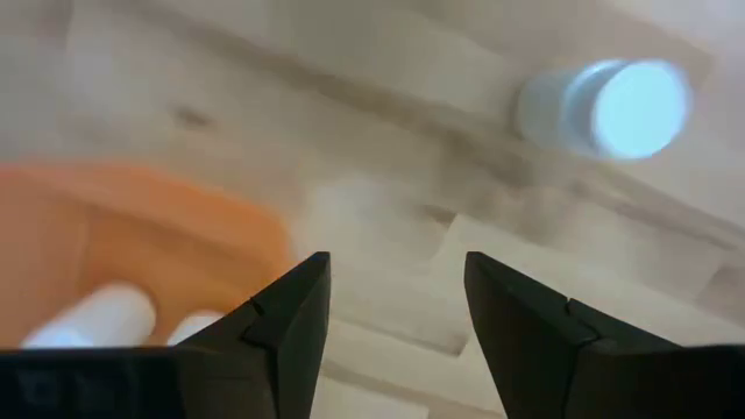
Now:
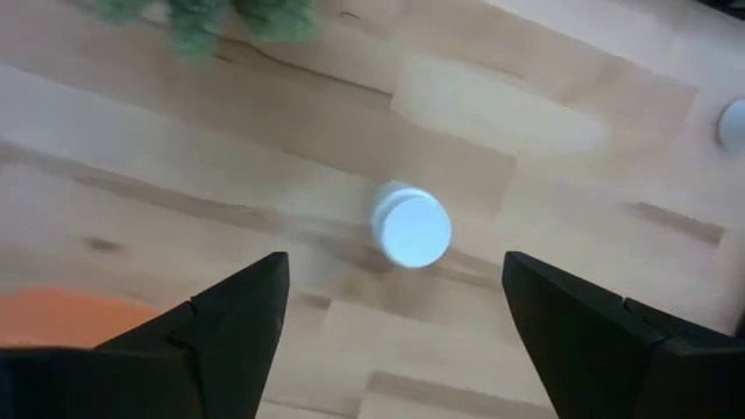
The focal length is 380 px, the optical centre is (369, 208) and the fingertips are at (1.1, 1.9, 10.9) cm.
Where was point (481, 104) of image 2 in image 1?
out of view
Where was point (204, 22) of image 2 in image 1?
out of view
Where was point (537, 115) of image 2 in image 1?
out of view
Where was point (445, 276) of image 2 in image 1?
[594, 201]
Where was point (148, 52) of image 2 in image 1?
out of view
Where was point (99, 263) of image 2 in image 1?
[186, 140]
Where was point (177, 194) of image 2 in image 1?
[283, 59]
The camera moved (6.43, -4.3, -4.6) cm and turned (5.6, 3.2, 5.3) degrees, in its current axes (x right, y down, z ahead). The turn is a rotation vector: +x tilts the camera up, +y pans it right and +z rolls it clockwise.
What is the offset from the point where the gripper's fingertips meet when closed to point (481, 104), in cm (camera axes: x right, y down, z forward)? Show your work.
Same point in image 1: out of view, so can't triangulate
Depth by eye ≈ 25.4 cm
Right of the camera = (x - centre x) · depth / focal length = (481 - 369) · 25.4 / 380 = 7.5 cm
Down from the camera = (y - centre y) · depth / focal length = (104 - 208) · 25.4 / 380 = -7.0 cm
Offset = (right, down, depth) - fingertips = (7.5, -7.0, 25.4) - (1.1, 1.9, 10.9) = (6.4, -8.9, 14.5) cm
Would closing now pinch that exact spot? no
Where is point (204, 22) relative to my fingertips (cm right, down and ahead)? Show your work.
Same point in image 1: out of view, so can't triangulate
Depth by eye ≈ 15.0 cm
Right of the camera = (x - centre x) · depth / focal length = (204 - 369) · 15.0 / 380 = -6.5 cm
Down from the camera = (y - centre y) · depth / focal length = (22 - 208) · 15.0 / 380 = -7.3 cm
Offset = (right, down, depth) - fingertips = (-6.5, -7.3, 15.0) - (1.1, 1.9, 10.9) = (-7.6, -9.2, 4.1) cm
Would closing now pinch that exact spot? no
